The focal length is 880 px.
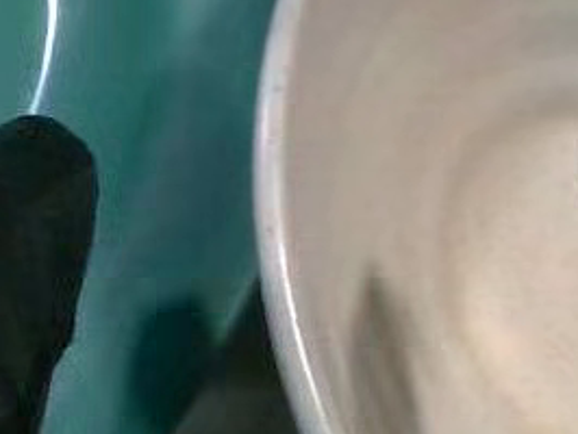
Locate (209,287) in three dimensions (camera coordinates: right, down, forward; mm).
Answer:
(-11, 9, 122)

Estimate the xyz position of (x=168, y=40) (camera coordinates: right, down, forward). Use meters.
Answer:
(-0.020, -0.029, 0.141)

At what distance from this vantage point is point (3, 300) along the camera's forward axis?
7.5cm

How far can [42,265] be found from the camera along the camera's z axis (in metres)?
0.08

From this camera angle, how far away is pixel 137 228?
12.8 cm

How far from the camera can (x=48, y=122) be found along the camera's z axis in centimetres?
9.8

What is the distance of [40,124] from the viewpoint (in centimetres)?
9.8

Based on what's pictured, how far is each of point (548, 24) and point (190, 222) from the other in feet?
0.26

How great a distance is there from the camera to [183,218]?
0.13m

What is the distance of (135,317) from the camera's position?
0.397ft

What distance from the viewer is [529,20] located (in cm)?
15.7

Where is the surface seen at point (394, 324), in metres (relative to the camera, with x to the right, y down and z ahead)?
(0.016, 0.015, 0.133)

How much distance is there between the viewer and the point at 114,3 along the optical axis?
0.479 feet

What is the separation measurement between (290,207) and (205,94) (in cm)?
4.2
